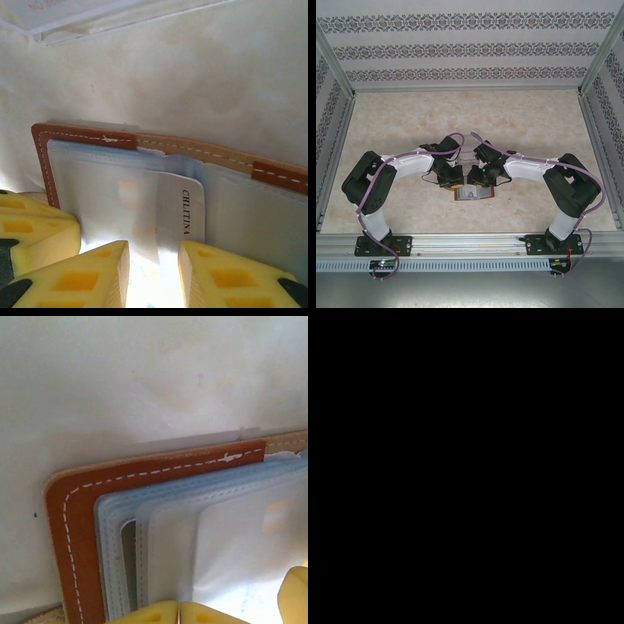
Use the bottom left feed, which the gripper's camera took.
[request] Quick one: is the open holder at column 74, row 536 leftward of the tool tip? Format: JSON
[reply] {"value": true}
